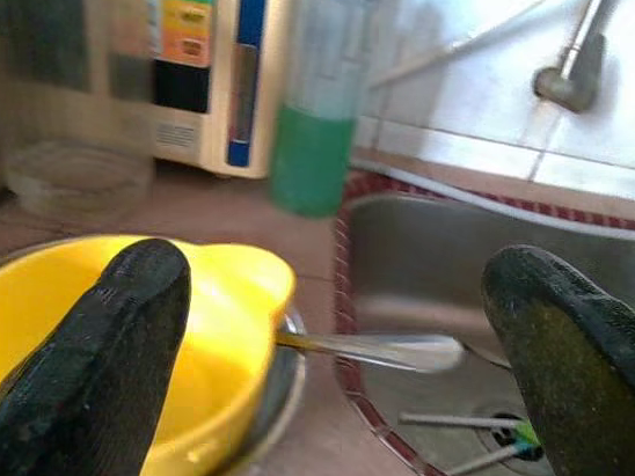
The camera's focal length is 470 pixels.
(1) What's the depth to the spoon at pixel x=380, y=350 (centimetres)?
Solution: ~19.7 cm
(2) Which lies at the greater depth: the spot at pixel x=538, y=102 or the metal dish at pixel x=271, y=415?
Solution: the spot at pixel x=538, y=102
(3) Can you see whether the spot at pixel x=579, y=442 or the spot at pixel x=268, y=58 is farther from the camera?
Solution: the spot at pixel x=268, y=58
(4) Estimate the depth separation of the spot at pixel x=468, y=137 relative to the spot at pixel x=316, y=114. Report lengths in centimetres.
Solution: ~20.1 cm
